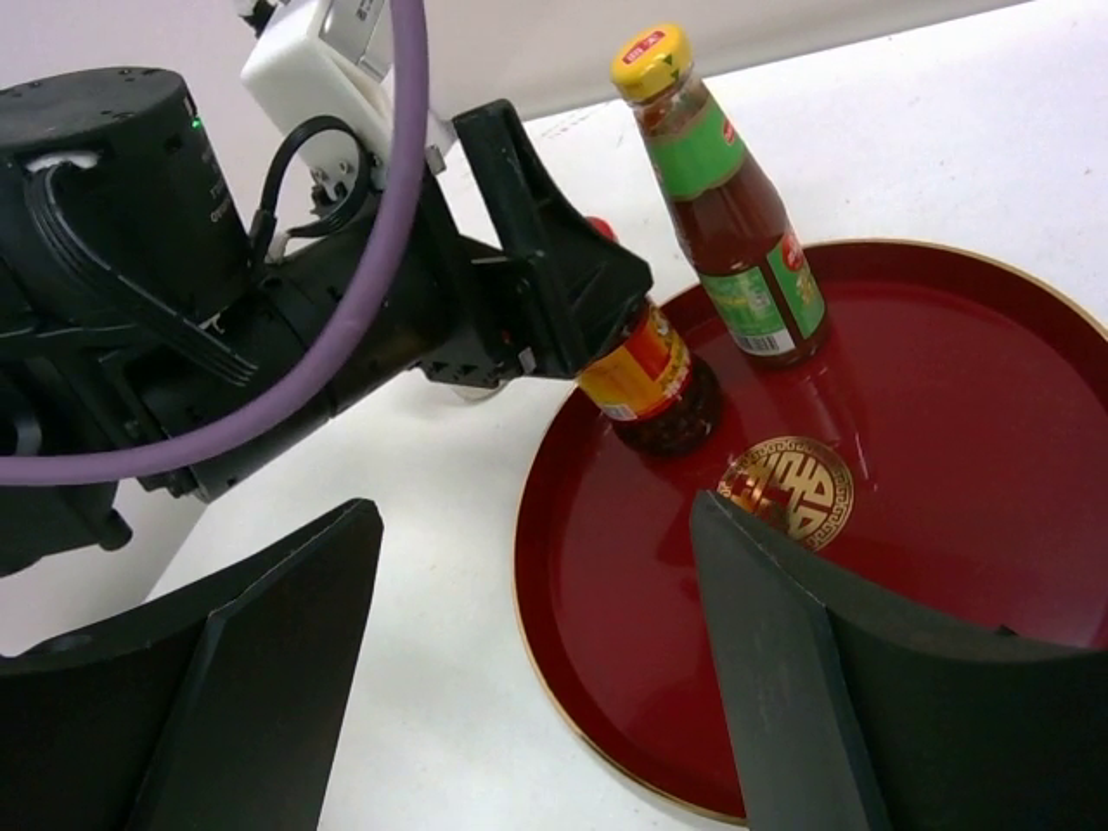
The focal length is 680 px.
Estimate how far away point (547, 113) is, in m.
0.750
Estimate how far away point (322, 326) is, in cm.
21.1
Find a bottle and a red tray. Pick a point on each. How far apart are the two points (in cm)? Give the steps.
Bottle: pixel (745, 251), depth ≈ 31.9 cm
Red tray: pixel (944, 423), depth ≈ 32.0 cm
Difference across the image ≈ 12.5 cm
Depth difference = 32.0 − 31.9 = 0.1 cm
Straight-line distance = √(difference across the image² + depth difference²) = √(12.5² + 0.1²) = 12.5 cm
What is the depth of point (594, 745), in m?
0.307
